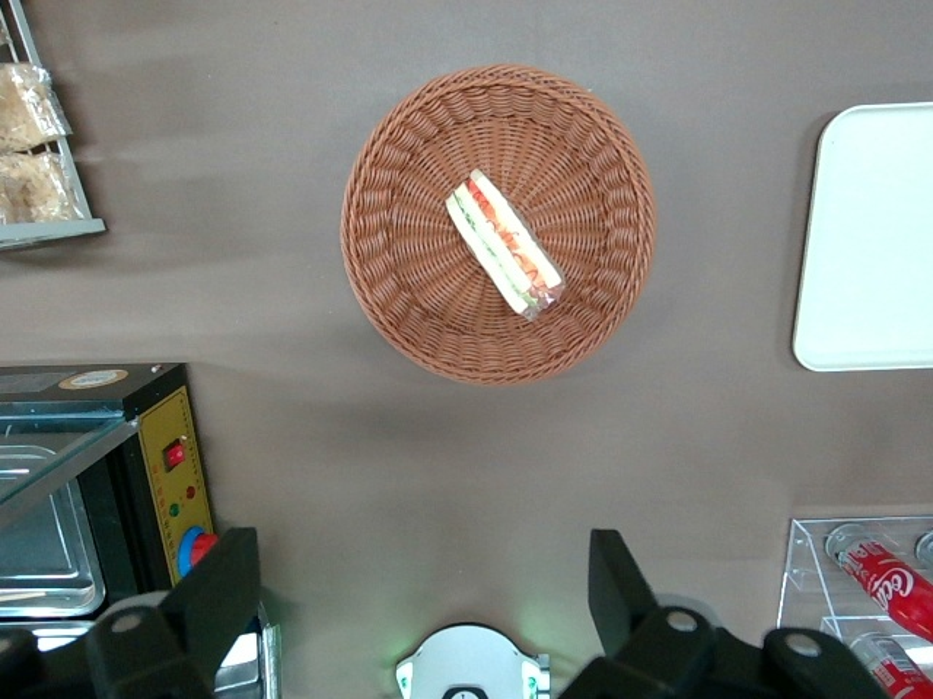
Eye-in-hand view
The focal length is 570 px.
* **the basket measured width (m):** 0.294
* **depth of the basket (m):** 0.581
